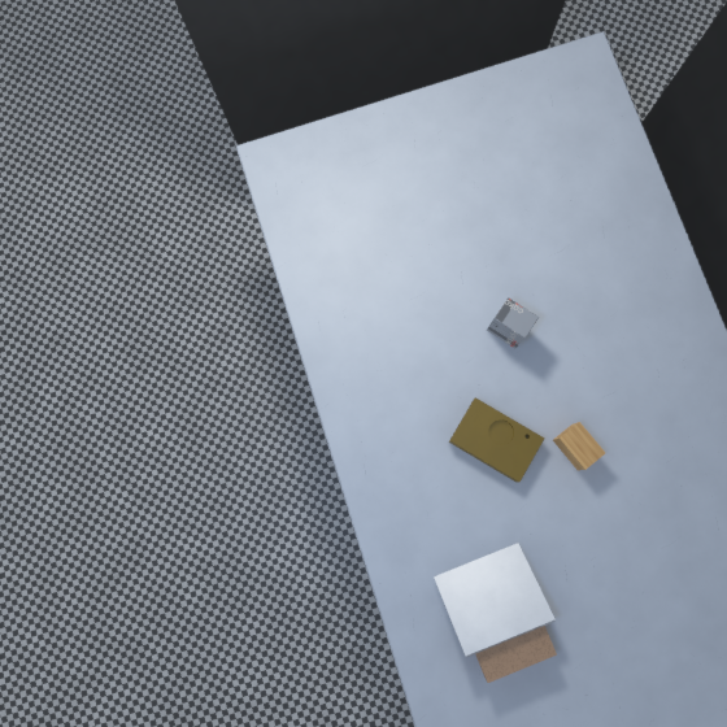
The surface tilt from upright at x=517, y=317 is 90 deg.
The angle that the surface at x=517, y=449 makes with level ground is 1 deg.
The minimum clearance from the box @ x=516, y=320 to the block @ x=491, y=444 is 3.6 inches.
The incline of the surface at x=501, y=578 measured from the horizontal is 24 deg.
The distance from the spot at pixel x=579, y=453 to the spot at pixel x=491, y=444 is 4.5 inches.
